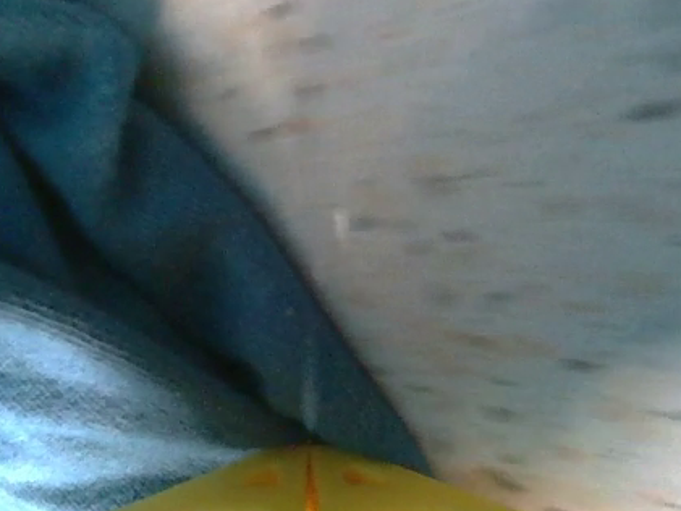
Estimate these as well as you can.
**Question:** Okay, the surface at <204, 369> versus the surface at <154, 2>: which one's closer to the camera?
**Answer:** surface at <154, 2>

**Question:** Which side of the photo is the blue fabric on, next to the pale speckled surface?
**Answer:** The blue fabric is on the left, next to the pale speckled surface on the right.

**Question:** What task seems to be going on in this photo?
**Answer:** Some blue fabric seems to be being handled or approached with a gripper, though the exact task isn't clear.

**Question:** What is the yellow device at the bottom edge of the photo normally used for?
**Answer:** It is normally used for gripping and picking things up.

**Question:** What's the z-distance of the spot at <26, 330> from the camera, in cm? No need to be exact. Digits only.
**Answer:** 7

